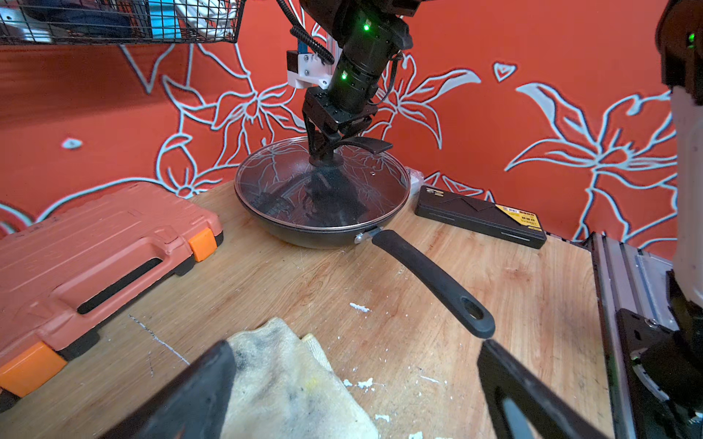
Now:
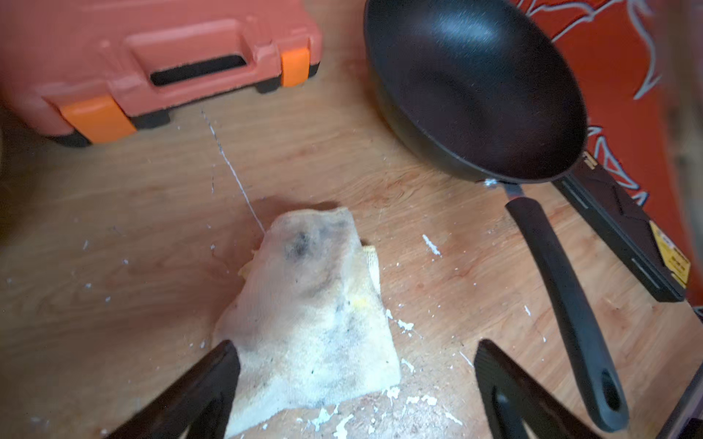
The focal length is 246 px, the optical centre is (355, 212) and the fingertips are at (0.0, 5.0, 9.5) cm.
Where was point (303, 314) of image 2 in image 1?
[258, 417]
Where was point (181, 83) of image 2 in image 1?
[106, 301]
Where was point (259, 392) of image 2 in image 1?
out of view
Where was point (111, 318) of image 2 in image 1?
out of view
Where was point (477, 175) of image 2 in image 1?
[352, 239]
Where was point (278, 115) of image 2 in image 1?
[200, 283]
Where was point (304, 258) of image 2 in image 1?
[246, 370]
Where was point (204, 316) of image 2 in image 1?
out of view
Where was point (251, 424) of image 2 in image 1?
out of view
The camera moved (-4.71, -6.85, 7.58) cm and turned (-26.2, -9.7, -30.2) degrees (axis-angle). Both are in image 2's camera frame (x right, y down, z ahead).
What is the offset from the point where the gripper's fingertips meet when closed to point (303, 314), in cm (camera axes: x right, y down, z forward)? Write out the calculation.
In image 1: (258, 417)
Lens distortion: small
Without the rotation = (258, 417) rotated by (26.2, 9.7, 30.2) degrees = (271, 223)
Disparity in y = 223 - 314 = -91 px
Pixels from centre = 223 - 212 = 11 px
Depth = (focal length * move down - pixels from centre * move ahead) / disparity = (246 * (-6.85) - 11 * 7.58) / (-91) = (-1685.1 - 83.38) / (-91) = -1768.48 / (-91) = 19.4 cm
Right of the camera: about -4.2 cm
Down from the camera: about 7.6 cm
Offset = (right, down, depth) - fingertips = (-4.2, 7.6, 19.4) - (0.0, 5.0, 9.5) = (-4.2, 2.6, 9.9) cm
Would the fingertips close on that exact spot? no
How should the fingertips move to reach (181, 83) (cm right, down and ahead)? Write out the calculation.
In image 1: (106, 301)
Lens distortion: small, but non-square pixels can throw off triangulation
Estimated depth: about 22.4 cm
Right of the camera: about -16.0 cm
Down from the camera: about -11.1 cm
Offset = (right, down, depth) - fingertips = (-16.0, -11.1, 22.4) - (0.0, 5.0, 9.5) = (-16.0, -16.1, 12.9) cm
Would the fingertips close on that exact spot? no
